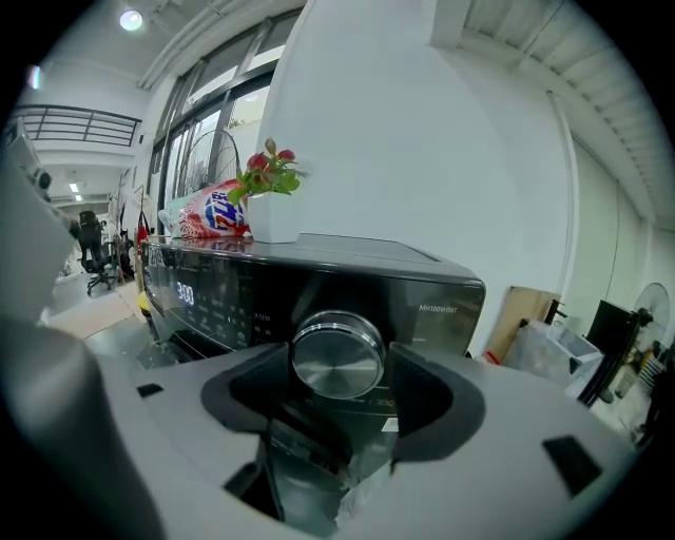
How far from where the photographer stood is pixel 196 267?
13.0 cm

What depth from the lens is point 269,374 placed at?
6.8cm

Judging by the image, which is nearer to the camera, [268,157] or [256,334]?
[256,334]

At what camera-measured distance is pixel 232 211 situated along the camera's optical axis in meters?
0.287

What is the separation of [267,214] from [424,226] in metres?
0.808

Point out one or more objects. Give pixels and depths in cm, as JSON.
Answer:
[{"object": "round silver dial", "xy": [339, 357], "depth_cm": 9.2}]

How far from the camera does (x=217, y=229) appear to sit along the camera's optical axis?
280 millimetres

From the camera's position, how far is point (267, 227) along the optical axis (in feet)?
0.657

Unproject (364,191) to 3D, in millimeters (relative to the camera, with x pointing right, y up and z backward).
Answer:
(152, 416, -803)

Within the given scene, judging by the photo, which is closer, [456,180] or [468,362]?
[468,362]

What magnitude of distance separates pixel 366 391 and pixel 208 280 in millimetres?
164

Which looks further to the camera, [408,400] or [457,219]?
[457,219]

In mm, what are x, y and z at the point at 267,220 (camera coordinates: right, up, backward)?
(-91, 63, -197)

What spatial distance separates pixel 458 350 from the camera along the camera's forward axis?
98 millimetres

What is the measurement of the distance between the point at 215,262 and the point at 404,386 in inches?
6.60

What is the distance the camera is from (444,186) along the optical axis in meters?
0.687

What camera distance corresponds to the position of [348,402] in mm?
117

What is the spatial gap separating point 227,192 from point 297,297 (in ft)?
1.129
